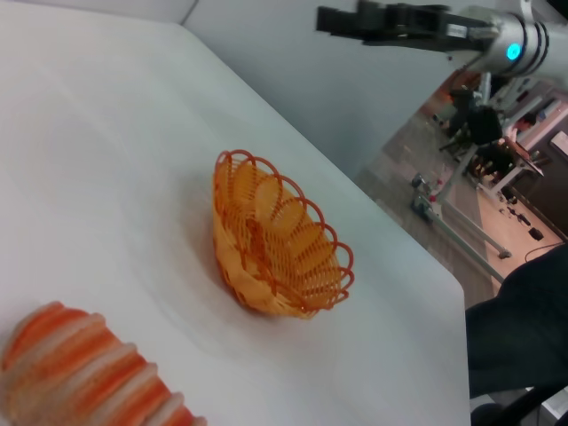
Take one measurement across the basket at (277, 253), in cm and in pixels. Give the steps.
Actual span ≈ 12.9 cm
Edges: (215, 172), (321, 309)
Span in pixels = sqrt((321 - 215)^2 + (309 - 172)^2) = 173 px
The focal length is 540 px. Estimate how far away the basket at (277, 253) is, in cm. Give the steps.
Distance from the camera = focal length * actual span / span in pixels = 540 * 12.9 / 173 = 40.3 cm
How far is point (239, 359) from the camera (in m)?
0.342
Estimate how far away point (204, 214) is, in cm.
44.5
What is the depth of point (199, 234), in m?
0.417
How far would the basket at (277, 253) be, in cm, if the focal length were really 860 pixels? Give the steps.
Distance from the camera = focal length * actual span / span in pixels = 860 * 12.9 / 173 = 64.1 cm
